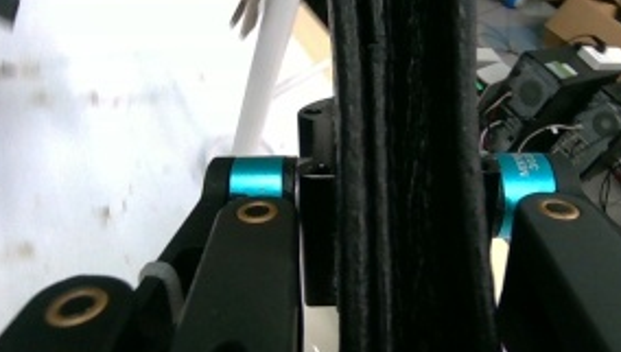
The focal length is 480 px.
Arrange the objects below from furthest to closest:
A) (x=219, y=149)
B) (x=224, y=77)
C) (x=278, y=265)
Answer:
(x=224, y=77), (x=219, y=149), (x=278, y=265)

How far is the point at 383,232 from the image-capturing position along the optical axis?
0.238 feet

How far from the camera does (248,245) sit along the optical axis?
0.070 meters

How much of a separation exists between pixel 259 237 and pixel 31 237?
297 millimetres

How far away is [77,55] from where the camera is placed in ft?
1.441

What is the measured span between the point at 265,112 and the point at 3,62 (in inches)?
9.38

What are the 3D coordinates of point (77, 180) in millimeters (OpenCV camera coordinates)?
(-166, 3, 352)

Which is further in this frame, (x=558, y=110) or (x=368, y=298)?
(x=558, y=110)

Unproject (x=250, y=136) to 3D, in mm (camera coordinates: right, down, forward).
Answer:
(-44, -30, 359)

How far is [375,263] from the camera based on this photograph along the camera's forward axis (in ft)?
0.238

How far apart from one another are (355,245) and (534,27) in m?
2.868

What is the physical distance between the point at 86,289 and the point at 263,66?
266 mm

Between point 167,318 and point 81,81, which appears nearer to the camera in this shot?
point 167,318

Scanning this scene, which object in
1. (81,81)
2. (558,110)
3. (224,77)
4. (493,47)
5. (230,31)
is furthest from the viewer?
(493,47)

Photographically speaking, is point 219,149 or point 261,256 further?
point 219,149

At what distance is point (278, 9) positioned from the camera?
0.937 feet

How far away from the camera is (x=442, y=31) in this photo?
71mm

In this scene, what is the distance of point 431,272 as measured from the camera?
72 mm

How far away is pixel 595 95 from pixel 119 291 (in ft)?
5.732

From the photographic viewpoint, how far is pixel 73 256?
313 millimetres

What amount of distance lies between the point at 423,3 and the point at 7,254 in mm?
316

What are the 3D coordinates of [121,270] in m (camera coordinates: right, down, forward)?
(-0.121, 0.060, 0.314)

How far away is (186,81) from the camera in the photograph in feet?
1.494
